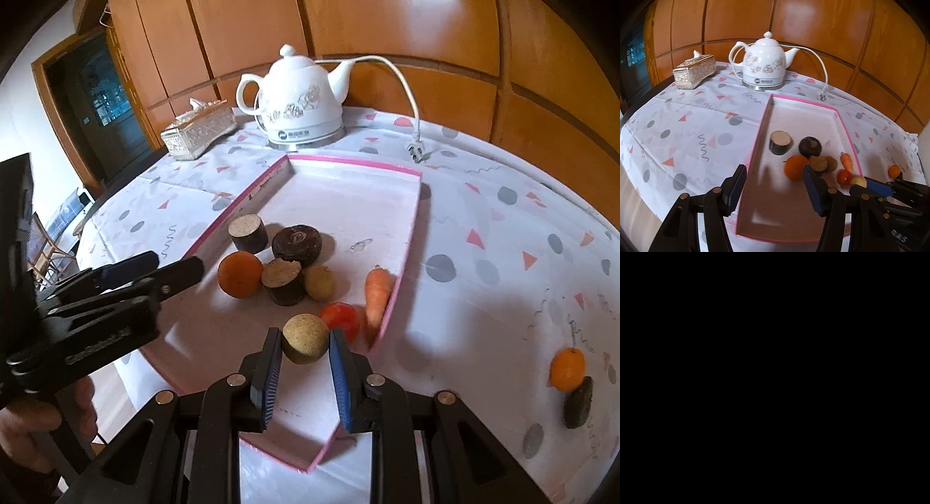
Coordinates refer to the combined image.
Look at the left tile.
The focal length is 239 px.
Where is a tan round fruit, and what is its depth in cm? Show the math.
Position in the image: (305, 338)
Edges: (305, 313), (305, 364)
Size in the image = 364 - 313 = 51 px
Physical size ≈ 2.6 cm
Distance from the camera = focal length · physical size / size in the image = 239 · 2.6 / 51 = 12.2 cm
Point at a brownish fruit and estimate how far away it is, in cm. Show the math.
Position in the image: (320, 282)
Edges: (318, 301), (321, 265)
Size in the image = √((321 - 318)² + (301 - 265)²) = 36 px
Physical size ≈ 2.8 cm
Distance from the camera = focal length · physical size / size in the image = 239 · 2.8 / 36 = 18.6 cm
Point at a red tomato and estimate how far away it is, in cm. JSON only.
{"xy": [341, 316], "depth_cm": 15.6}
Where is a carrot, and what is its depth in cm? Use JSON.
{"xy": [376, 293], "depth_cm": 16.8}
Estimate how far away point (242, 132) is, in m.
0.511
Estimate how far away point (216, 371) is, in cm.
16.8
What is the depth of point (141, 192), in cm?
44.2
